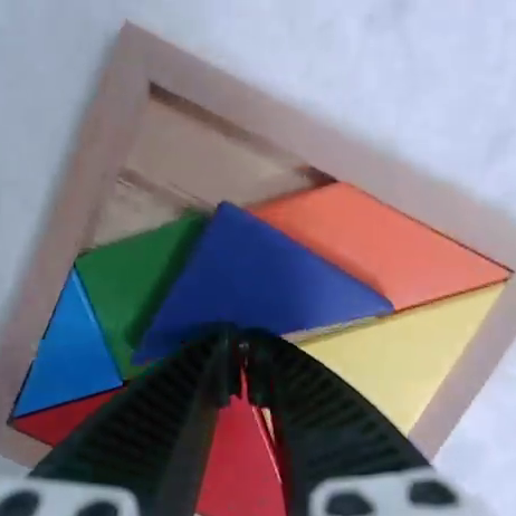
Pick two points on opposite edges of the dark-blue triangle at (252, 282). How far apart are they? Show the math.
True size ≈ 3.0 cm
Edge pixels: (237, 207), (261, 326)
Size in the image = √((261 - 237)² + (326 - 207)²) = 121 px
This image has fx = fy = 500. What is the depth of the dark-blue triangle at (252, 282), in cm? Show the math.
Distance = focal length · true size / size in the image = 500 · 3.0 / 121 = 12.4 cm
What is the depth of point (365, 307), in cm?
12.2
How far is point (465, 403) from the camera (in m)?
0.131
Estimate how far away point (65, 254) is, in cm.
12.7
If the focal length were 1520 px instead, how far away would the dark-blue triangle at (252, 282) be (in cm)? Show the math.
Distance = focal length · true size / size in the image = 1520 · 3.0 / 121 = 37.7 cm
